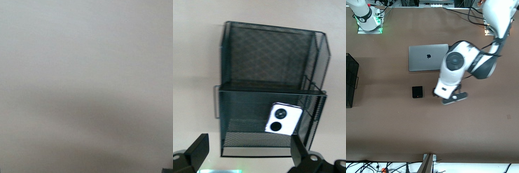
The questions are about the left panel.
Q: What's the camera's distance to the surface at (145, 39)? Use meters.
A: 0.347m
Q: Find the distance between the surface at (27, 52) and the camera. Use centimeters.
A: 35.2cm
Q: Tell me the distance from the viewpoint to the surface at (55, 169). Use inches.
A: 14.7in
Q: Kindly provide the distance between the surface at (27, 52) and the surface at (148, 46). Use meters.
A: 0.157m
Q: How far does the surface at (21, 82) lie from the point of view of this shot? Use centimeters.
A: 35.8cm
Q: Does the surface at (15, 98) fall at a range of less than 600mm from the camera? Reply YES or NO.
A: YES
